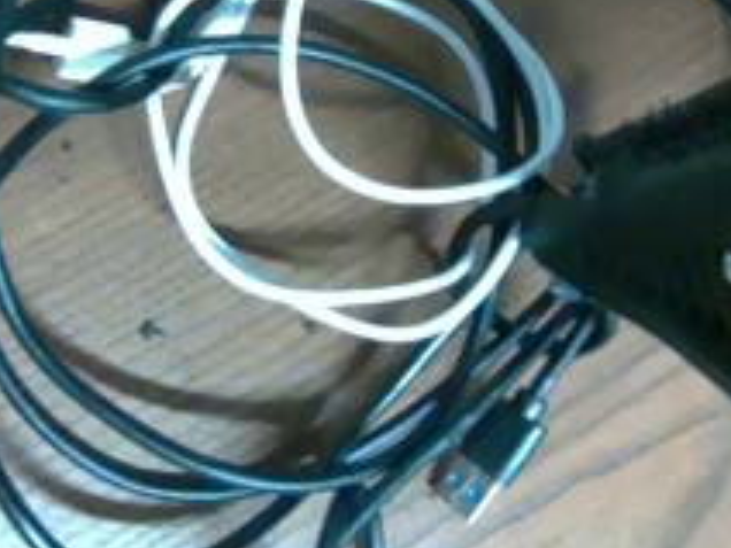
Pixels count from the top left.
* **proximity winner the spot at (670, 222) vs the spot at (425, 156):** The spot at (670, 222)
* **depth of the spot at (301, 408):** 27.5 cm
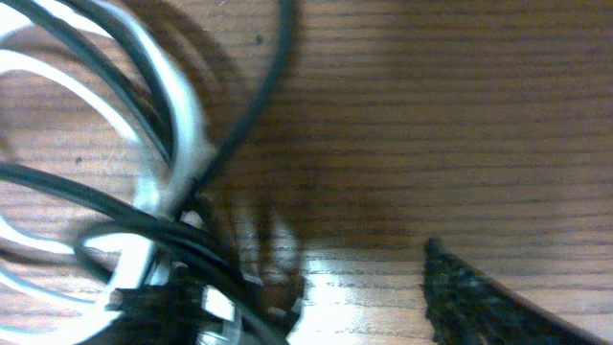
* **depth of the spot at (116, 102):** 9.9 cm
